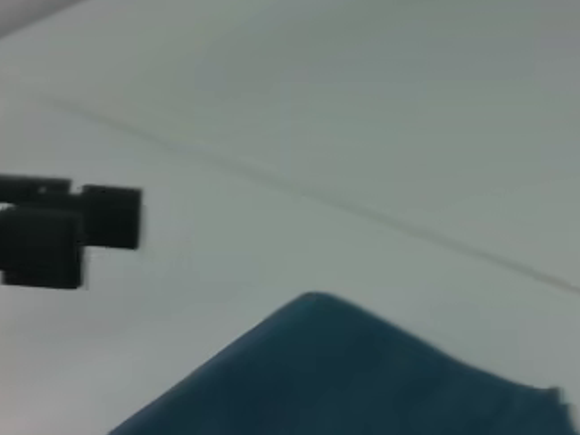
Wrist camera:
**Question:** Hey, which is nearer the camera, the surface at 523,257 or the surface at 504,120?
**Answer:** It looks like the surface at 523,257 is nearer.

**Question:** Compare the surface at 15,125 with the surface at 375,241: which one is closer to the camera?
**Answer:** That's the surface at 375,241.

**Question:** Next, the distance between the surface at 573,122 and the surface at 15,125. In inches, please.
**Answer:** Just about 14.9 inches.

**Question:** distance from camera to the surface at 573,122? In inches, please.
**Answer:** The surface at 573,122 sits about 24.3 inches away.

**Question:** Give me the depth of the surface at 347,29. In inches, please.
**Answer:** It's about 31.3 inches away.

